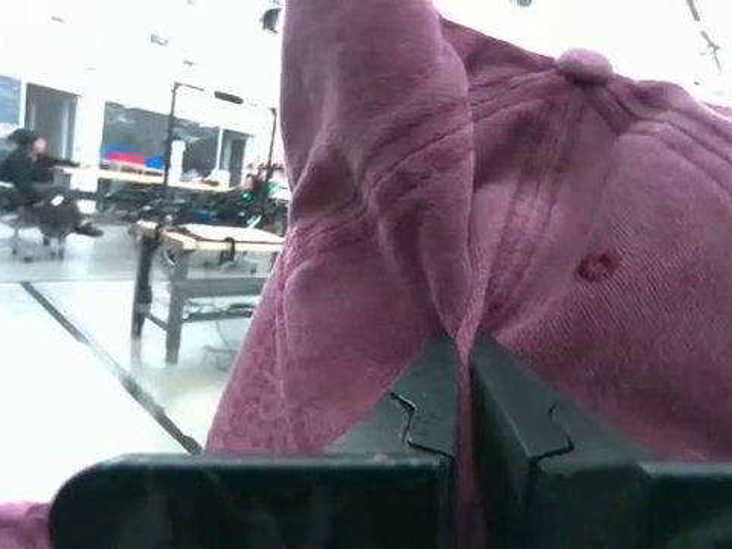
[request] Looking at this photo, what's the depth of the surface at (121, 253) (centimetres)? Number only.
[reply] 509.8
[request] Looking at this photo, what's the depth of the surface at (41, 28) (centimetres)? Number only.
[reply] 436.3
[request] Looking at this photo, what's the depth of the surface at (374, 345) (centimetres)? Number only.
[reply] 11.1
